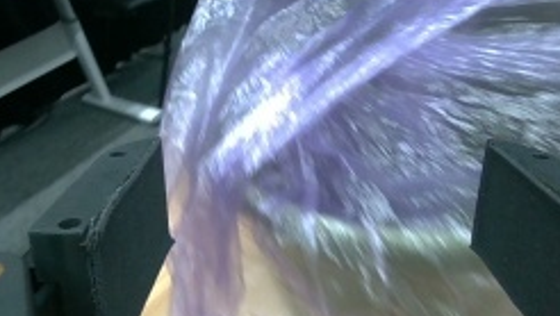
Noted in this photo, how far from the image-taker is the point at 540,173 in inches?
2.94

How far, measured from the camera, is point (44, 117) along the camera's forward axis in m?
2.166

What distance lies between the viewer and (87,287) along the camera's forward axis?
70 mm

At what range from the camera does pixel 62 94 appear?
2.223 metres

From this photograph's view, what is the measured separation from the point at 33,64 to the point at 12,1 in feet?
0.868

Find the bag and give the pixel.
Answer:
(435,176)

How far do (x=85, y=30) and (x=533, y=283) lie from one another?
2.207 meters

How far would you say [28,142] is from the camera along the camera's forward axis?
6.617ft

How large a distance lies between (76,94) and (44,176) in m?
0.578

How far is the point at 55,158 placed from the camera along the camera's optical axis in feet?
6.179

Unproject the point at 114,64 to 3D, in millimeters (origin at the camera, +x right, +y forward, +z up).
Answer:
(-782, 2339, 442)

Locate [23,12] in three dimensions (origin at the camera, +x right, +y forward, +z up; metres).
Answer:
(-1.019, 1.959, 0.580)

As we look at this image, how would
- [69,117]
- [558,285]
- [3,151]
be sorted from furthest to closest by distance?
1. [69,117]
2. [3,151]
3. [558,285]

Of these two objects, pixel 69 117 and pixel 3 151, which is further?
pixel 69 117

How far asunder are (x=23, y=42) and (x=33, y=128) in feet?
1.275

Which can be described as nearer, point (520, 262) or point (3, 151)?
point (520, 262)

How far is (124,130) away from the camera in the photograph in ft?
6.421

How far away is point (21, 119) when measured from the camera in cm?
210.1
